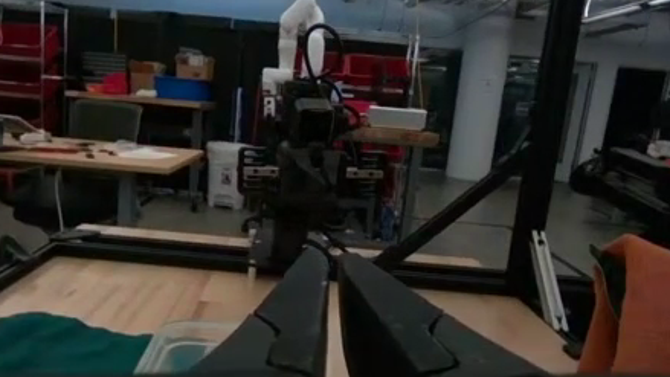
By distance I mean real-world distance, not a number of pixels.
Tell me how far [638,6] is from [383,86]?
3.000 metres

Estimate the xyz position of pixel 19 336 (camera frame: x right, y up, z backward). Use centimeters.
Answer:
(-32.6, -15.3, -47.5)

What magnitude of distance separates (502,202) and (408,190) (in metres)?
3.558

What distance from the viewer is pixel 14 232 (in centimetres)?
302.7

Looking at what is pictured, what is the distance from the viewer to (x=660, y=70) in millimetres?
5338

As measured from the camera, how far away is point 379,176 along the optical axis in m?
0.628

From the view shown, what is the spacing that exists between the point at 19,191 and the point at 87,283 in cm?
240.4

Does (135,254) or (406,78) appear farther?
(406,78)

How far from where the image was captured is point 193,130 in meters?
3.992

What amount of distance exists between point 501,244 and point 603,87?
7.182 ft

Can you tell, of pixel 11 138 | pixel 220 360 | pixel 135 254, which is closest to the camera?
pixel 220 360

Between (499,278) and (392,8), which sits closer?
(499,278)

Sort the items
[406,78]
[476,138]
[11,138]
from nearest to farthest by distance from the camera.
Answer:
[11,138], [406,78], [476,138]

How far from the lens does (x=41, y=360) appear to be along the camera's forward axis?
1.466 ft

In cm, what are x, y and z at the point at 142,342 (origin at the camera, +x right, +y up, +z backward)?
(-20.5, -16.4, -50.5)

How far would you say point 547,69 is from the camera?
29.54 inches

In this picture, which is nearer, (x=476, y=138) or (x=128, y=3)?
(x=128, y=3)

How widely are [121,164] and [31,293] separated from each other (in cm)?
153.1

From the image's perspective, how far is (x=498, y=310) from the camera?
0.732m

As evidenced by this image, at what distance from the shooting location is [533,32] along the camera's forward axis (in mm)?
5502

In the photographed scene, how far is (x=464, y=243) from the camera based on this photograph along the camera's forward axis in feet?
14.206

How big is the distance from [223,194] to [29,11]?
2406mm

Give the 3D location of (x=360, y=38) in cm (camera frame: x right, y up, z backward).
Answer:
(24.2, 147.7, -494.3)
